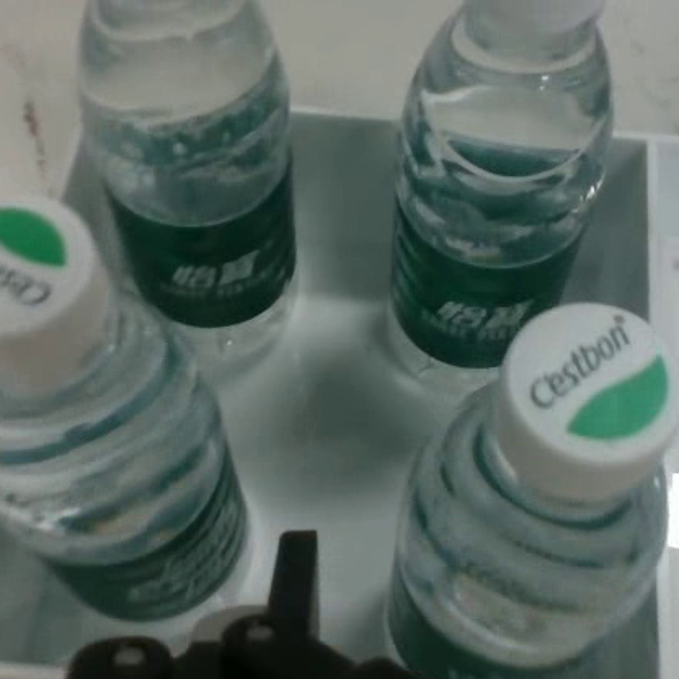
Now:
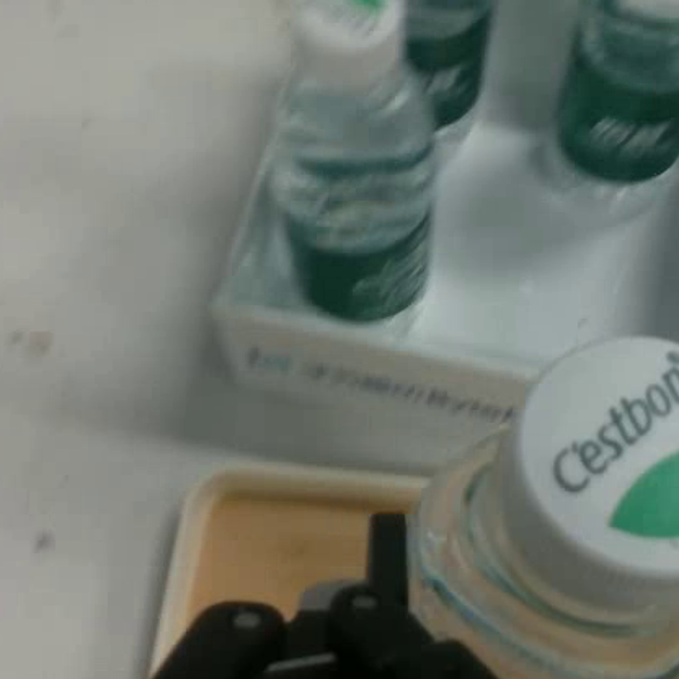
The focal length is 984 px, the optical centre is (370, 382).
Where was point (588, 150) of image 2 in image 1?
[438, 333]
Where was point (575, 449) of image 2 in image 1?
moved
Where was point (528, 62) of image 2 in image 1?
[351, 216]
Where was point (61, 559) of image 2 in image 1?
out of view
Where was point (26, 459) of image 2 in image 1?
out of view
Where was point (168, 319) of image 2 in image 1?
out of view
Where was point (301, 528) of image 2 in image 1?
out of view
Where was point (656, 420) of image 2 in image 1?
moved
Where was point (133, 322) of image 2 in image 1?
out of view
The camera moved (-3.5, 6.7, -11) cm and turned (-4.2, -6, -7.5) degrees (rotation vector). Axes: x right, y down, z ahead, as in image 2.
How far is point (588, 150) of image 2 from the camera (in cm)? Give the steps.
Match in image 1: (438, 333)
Lens distortion: small
Corrected for the turn = (438, 333) rotated by (4.2, 6, 7.5) degrees = (554, 276)
Shift in y = 276 - 150 = 126 px
Pixels from centre = 276 - 382 = -106 px
Depth = (focal length × move down - pixels from centre × move ahead) / shift = (984 × 6.7 - (-106) × (-11)) / 126 = (6592.8 - 1166) / 126 = 5426.8 / 126 = 43.1 cm
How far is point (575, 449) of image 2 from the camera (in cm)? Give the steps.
Match in image 1: it moved, so can't triangulate
Depth by eye ≈ 12.3 cm
